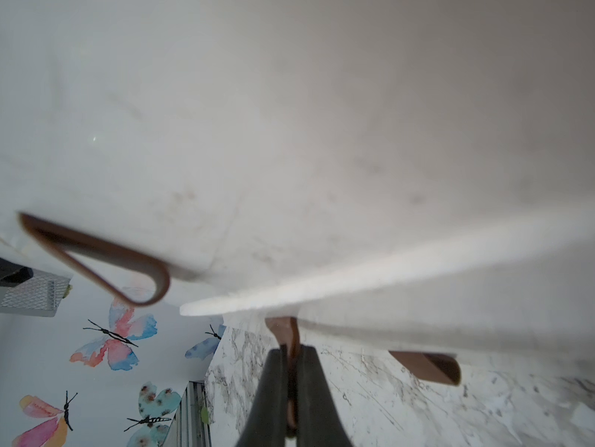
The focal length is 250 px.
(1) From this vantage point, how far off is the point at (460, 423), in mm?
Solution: about 154mm
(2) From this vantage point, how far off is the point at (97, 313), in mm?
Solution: about 462mm
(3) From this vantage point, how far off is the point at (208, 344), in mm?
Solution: about 562mm
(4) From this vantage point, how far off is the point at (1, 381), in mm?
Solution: about 406mm
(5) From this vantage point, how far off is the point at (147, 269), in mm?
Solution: about 62mm
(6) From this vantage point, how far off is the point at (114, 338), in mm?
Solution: about 477mm
